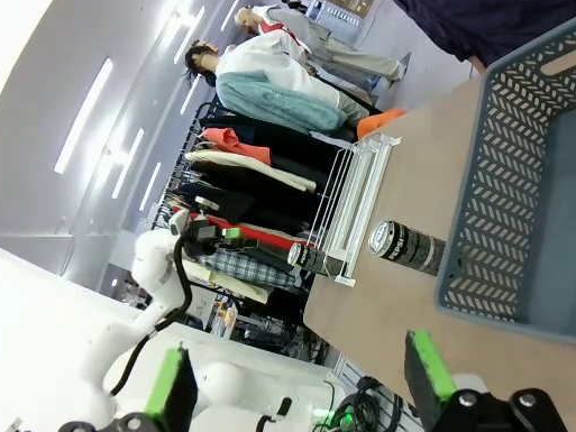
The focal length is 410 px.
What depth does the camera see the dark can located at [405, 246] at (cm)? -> 55.3
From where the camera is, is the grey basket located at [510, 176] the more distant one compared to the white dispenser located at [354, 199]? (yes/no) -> no
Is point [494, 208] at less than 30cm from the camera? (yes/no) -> no
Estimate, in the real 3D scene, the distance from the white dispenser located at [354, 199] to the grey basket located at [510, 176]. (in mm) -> 663
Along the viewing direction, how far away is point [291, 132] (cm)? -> 227.4
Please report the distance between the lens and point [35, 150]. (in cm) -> 271.1
